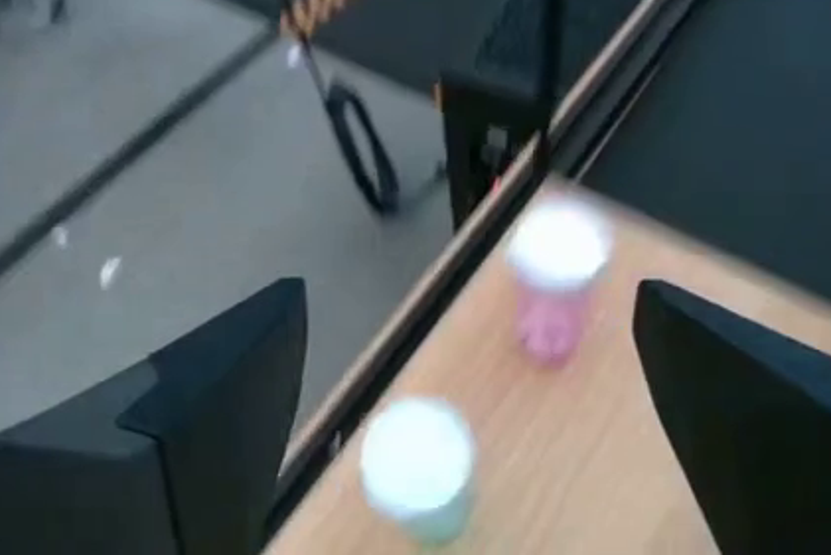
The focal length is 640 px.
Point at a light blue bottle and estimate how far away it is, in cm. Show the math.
Pixel: (417, 461)
Opposite edges: (362, 471), (472, 471)
Apparent size = 472 − 362 = 110 px
Physical size ≈ 2.5 cm
Distance = focal length × physical size / apparent size = 640 × 2.5 / 110 = 14.5 cm
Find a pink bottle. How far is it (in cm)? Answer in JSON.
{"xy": [553, 283], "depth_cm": 16.9}
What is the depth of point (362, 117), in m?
1.287
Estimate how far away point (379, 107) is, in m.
1.517
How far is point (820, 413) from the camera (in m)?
0.064
